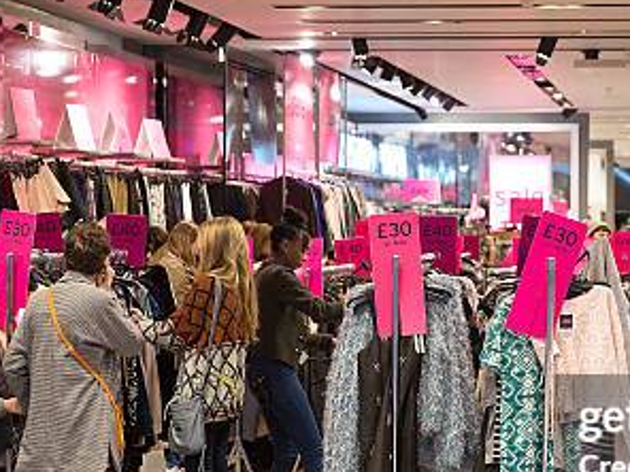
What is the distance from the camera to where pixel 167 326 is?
7.81 metres

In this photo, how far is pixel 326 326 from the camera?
11.1 m

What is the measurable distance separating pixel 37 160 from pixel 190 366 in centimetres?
565

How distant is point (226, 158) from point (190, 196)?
1.35 meters

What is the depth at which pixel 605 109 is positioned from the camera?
1012 inches

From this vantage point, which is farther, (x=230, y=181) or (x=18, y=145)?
(x=230, y=181)

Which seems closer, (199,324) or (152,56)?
(199,324)

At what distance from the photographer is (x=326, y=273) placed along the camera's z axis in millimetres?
10666

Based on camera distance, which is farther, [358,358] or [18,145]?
[18,145]

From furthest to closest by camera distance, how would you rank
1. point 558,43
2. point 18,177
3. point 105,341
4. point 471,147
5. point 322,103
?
point 471,147, point 322,103, point 558,43, point 18,177, point 105,341

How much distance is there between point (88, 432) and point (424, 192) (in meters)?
14.9

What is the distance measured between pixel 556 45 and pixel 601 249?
9693 mm

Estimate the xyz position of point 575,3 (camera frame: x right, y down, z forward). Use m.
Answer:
(1.94, -1.73, 13.49)

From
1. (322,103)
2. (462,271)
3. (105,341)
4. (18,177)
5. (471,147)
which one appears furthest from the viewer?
(471,147)

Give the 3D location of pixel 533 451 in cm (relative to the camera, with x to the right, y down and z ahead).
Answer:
(83, 83, 691)

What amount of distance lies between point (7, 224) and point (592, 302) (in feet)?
8.35

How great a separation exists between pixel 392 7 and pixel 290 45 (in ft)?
8.90

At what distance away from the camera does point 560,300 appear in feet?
22.9

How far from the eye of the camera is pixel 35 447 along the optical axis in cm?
665

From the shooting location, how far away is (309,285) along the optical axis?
9.63 m

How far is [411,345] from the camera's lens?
712 centimetres

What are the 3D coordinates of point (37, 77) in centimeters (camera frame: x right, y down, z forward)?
(-216, -123, 1440)

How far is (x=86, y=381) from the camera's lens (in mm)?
6693
